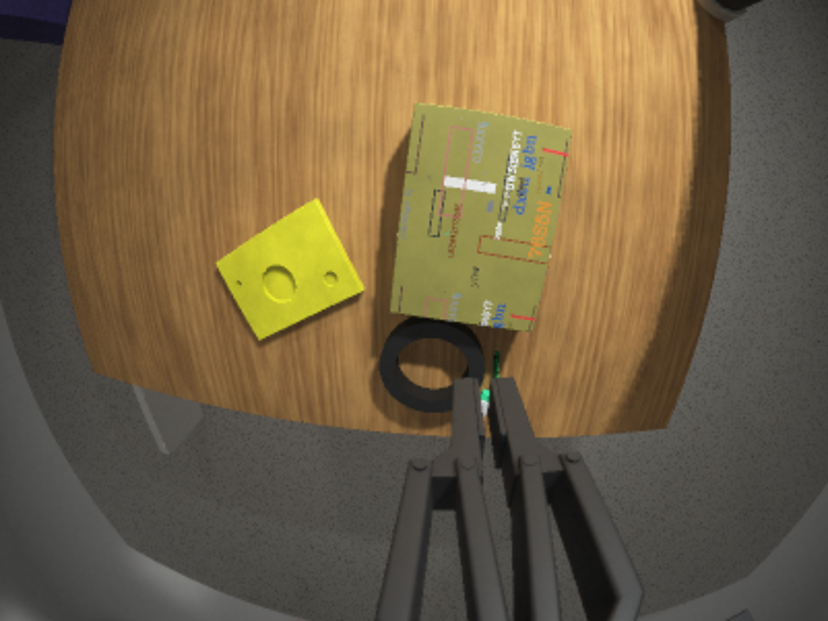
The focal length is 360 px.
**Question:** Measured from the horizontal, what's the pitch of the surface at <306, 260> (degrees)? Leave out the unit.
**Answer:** 0

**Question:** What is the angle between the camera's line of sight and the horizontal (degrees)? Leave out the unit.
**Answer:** 68

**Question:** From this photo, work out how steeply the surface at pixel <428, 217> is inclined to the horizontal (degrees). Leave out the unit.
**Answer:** 0

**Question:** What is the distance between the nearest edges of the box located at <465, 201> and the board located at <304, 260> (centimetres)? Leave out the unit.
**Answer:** 3

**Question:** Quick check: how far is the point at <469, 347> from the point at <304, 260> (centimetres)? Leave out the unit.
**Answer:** 19

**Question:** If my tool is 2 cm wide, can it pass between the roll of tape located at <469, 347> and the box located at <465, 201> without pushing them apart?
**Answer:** No.

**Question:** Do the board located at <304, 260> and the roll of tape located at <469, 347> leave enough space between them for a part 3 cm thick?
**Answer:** Yes.

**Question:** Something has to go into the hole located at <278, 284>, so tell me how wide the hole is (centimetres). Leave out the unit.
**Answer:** 4

